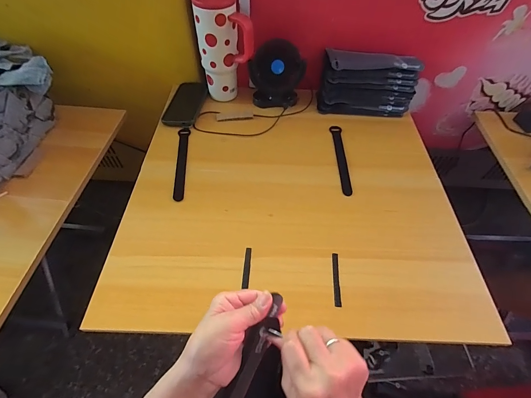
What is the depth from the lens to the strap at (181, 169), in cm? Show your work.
Edges: (184, 128), (178, 201)
True size parallel to the image plane ≈ 15.0 cm
Size in pixels = √((184 − 178)² + (201 − 128)²) = 73 px
Focal length ≈ 280 px
Depth = focal length × true size ÷ size in pixels = 280 × 15.0 ÷ 73 = 57.5 cm
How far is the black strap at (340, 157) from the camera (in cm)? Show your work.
Edges: (334, 126), (349, 196)
True size parallel to the image plane ≈ 14.9 cm
Size in pixels = √((349 − 334)² + (196 − 126)²) = 72 px
Depth = focal length × true size ÷ size in pixels = 280 × 14.9 ÷ 72 = 57.9 cm
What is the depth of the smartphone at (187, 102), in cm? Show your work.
Edges: (197, 82), (174, 126)
True size parallel to the image plane ≈ 11.9 cm
Size in pixels = √((197 − 174)² + (126 − 82)²) = 50 px
Depth = focal length × true size ÷ size in pixels = 280 × 11.9 ÷ 50 = 66.6 cm
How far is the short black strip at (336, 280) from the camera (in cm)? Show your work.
Edges: (334, 253), (338, 307)
True size parallel to the image plane ≈ 8.4 cm
Size in pixels = √((338 − 334)² + (307 − 253)²) = 54 px
Depth = focal length × true size ÷ size in pixels = 280 × 8.4 ÷ 54 = 43.6 cm
